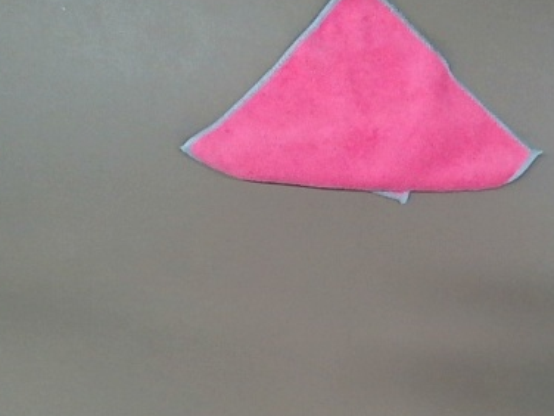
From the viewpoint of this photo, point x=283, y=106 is 0.550 m away.
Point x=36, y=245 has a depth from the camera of 0.600 m.
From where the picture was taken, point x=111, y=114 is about 0.574 m away.
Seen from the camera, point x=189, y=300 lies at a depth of 0.587 m.
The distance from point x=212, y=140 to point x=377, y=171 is 0.159 m.
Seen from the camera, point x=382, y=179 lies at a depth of 0.546 m.
